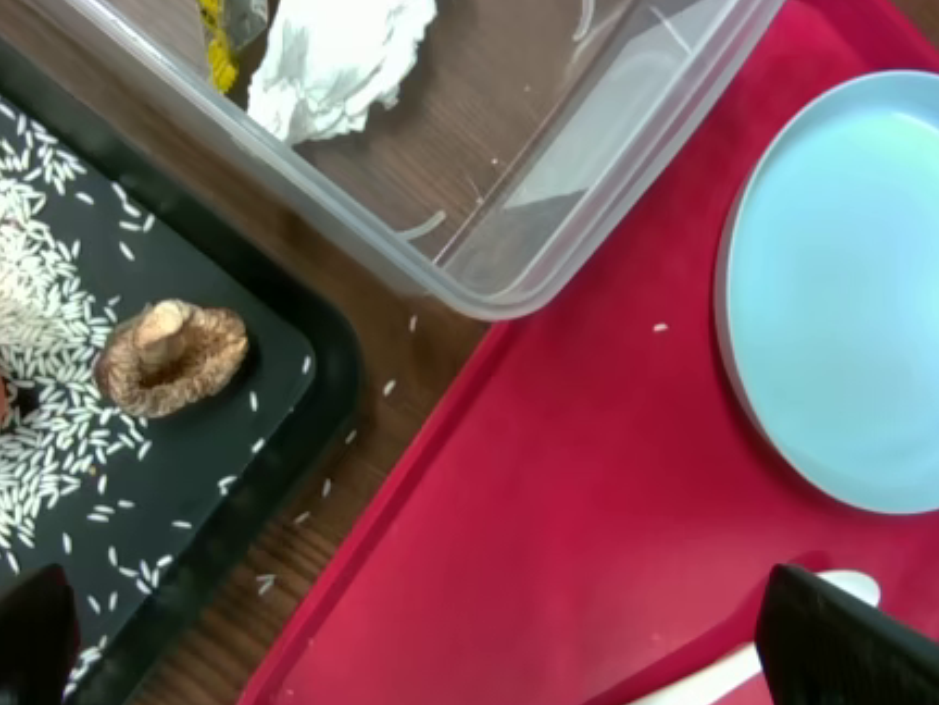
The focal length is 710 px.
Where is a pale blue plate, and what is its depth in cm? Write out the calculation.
Pixel: (896, 303)
Endpoints: (879, 509), (919, 72)
Span in pixels = √((919 − 879)² + (509 − 72)²) = 439 px
Actual span ≈ 18.9 cm
Depth = focal length × actual span ÷ span in pixels = 710 × 18.9 ÷ 439 = 30.6 cm
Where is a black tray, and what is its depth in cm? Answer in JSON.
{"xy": [216, 266], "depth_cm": 24.3}
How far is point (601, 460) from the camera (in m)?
0.281
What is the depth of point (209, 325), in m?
0.221
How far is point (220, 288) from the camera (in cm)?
24.3
